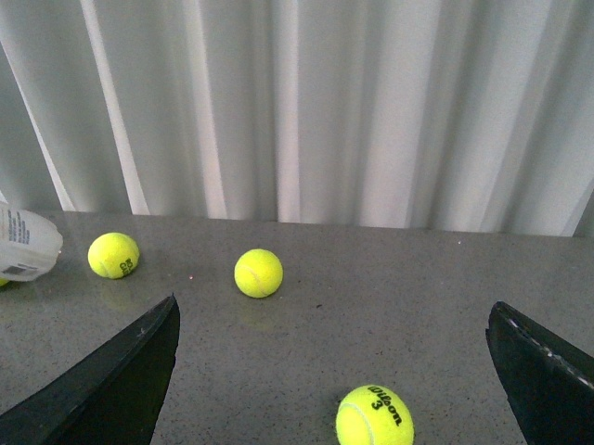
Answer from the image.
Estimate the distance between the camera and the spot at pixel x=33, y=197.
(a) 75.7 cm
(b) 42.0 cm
a
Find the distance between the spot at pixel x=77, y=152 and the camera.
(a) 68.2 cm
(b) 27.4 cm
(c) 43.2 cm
a
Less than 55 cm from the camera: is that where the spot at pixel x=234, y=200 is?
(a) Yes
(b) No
b
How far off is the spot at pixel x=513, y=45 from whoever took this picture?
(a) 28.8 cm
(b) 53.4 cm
b
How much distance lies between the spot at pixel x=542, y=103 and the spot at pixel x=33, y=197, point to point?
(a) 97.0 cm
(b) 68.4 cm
a
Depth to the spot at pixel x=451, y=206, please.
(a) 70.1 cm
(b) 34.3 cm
a
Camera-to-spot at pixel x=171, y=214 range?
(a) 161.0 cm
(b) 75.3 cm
b
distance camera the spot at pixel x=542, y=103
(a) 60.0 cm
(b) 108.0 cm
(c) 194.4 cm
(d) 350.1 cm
a
